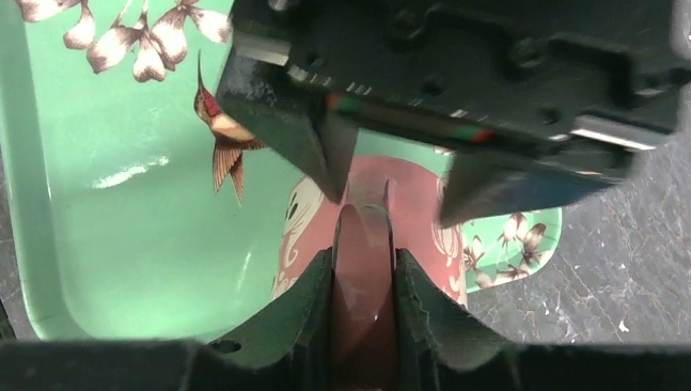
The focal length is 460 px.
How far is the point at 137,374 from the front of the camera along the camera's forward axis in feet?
0.110

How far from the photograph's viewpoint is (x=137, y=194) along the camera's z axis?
0.776 feet

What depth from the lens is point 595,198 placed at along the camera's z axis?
0.344m

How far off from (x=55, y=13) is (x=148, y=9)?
1.69 inches

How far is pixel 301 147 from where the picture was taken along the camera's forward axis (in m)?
0.115

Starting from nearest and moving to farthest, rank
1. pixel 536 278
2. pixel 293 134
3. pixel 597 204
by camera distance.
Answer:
pixel 293 134 → pixel 536 278 → pixel 597 204

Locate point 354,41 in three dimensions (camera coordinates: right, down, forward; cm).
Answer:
(0.2, -2.7, 8.1)

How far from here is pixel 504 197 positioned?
11.1cm

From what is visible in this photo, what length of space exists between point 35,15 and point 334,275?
0.712 ft

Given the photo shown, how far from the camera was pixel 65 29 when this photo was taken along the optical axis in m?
0.236

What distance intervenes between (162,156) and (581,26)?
0.214m

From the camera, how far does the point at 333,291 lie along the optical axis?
0.358 feet

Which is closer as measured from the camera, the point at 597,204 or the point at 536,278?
the point at 536,278

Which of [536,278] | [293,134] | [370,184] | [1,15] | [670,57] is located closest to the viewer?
[670,57]

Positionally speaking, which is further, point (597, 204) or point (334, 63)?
point (597, 204)

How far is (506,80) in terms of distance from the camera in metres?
0.079

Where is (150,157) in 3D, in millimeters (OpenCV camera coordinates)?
(-99, -19, 241)

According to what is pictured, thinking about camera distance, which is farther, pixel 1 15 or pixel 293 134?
pixel 1 15

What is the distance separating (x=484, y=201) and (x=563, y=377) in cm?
9.0

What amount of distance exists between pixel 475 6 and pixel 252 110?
0.049 meters

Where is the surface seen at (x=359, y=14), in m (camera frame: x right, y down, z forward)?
(0.003, -0.032, 0.081)

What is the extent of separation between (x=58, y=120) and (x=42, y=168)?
0.024 m

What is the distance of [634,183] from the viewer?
36.0cm
